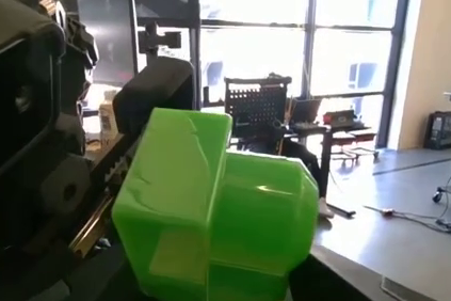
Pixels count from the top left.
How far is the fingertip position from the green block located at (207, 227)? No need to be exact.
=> 4 cm.
